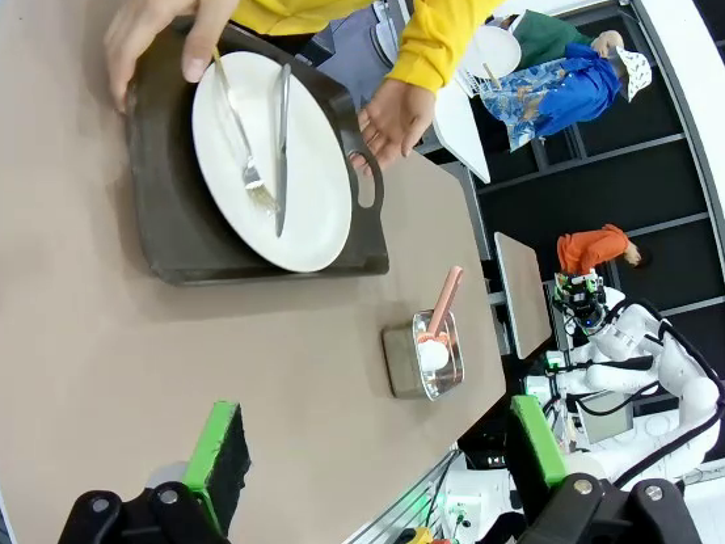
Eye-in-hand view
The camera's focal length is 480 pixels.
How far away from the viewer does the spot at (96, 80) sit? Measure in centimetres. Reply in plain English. The range from the camera to the spot at (96, 80) is 33.3 cm.
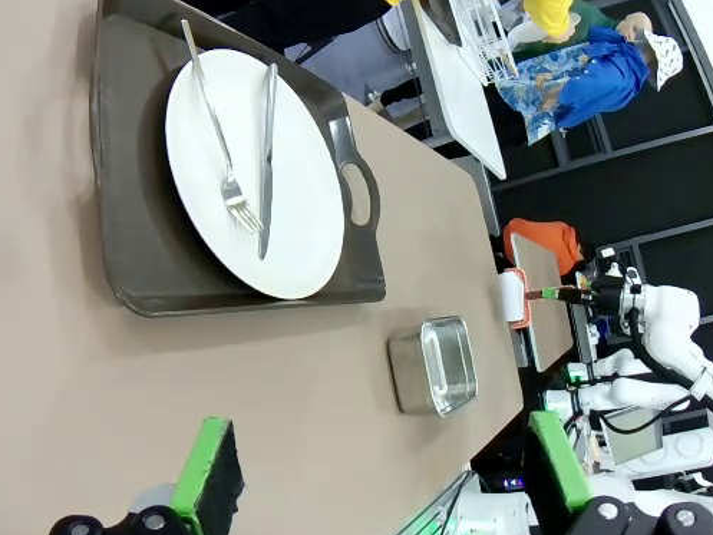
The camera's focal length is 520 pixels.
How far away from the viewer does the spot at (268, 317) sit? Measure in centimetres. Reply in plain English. The range from the camera to the spot at (268, 317) is 48.1 cm.
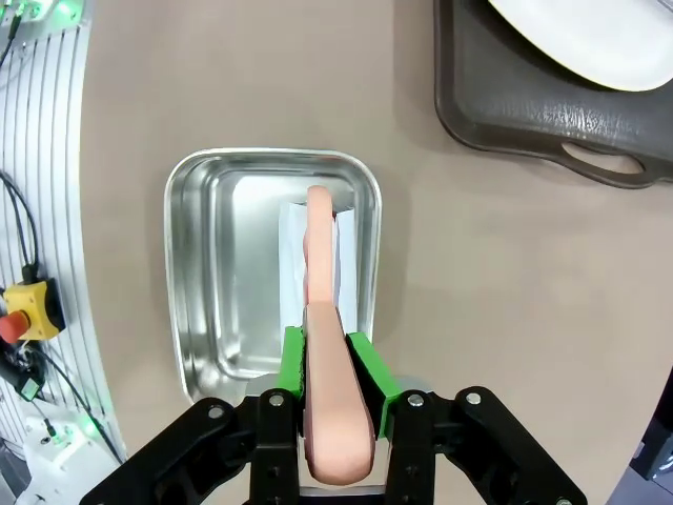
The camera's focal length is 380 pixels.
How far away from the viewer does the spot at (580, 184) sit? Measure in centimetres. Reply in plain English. The range from the camera to the spot at (580, 184) is 25.2 cm.
